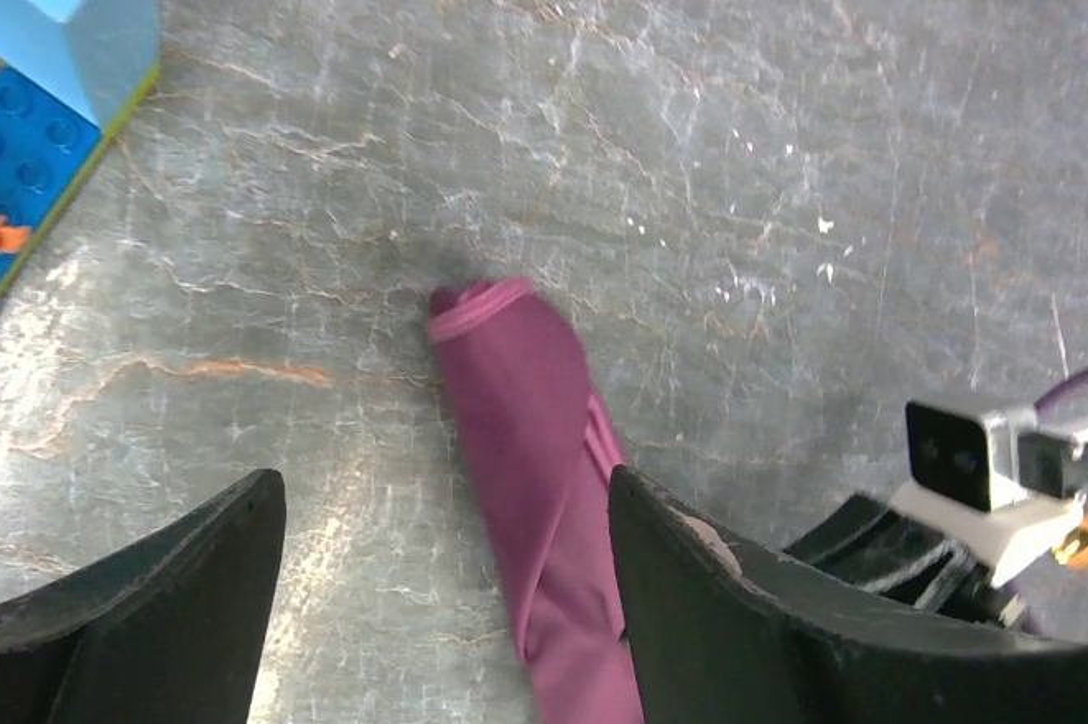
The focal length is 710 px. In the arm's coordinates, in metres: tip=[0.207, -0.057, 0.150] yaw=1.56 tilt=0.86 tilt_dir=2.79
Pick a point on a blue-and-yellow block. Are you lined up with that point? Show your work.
Blue-and-yellow block: pixel (79, 45)
Where the gripper would land if lowered vertically: (312, 415)
Gap right in the picture ≈ -0.070 m
Gap up in the picture ≈ 0.099 m
Picture right, in the arm's axes = (cos(yaw), sin(yaw)) = (cos(1.56), sin(1.56)) = (0.011, 1.000)
Picture up, in the arm's axes = (-sin(yaw), cos(yaw)) = (-1.000, 0.011)
Move = gap right · picture right + gap up · picture up = -0.070 · (0.011, 1.000) + 0.099 · (-1.000, 0.011) = (-0.100, -0.069) m
New position = tip + move = (0.207, -0.057) + (-0.100, -0.069) = (0.107, -0.126) m
Length of the move = √((-0.100)² + (-0.069)²) = 0.121 m
Lined up (within 0.02 m)? 0.121 ≥ 0.02, so no
